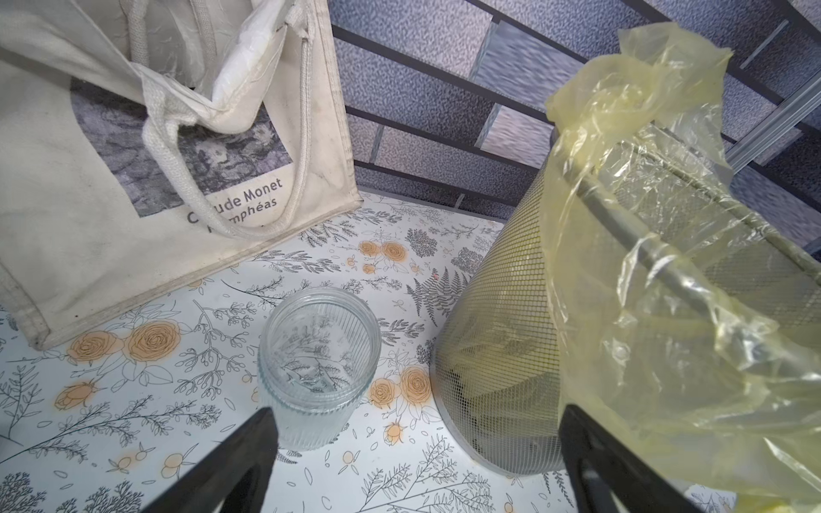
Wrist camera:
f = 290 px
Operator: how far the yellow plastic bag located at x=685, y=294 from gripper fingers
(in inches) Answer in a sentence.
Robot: The gap between the jaw tips and the yellow plastic bag located at x=685, y=294 is about 4.7 inches.
